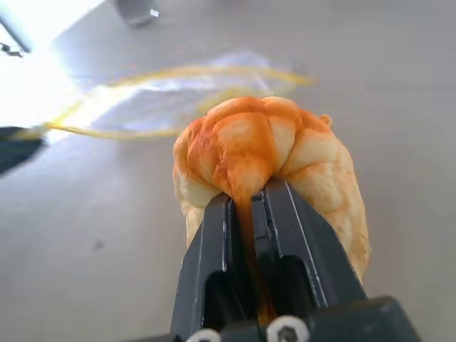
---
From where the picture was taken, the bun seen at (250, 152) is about 8.7 centimeters away.
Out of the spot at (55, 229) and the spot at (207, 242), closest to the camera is the spot at (207, 242).
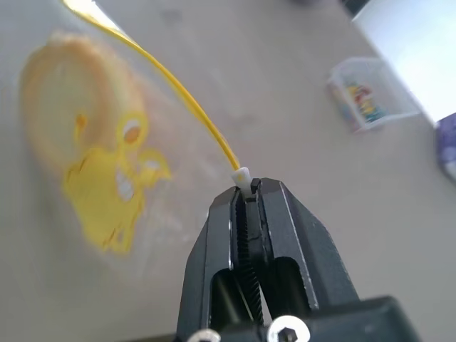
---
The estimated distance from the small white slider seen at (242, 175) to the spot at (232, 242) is 2.8 centimeters.
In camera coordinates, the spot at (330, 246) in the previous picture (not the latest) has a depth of 6.2 centimeters.
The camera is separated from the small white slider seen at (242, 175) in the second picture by 9.2 centimeters.
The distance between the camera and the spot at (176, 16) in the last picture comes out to 32.6 centimeters.
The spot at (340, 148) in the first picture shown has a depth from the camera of 10.4 centimeters.
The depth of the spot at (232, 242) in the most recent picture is 7.0 centimeters.
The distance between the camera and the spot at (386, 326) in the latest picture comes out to 4.3 centimeters.
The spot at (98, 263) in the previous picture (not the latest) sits 20.6 centimeters from the camera.
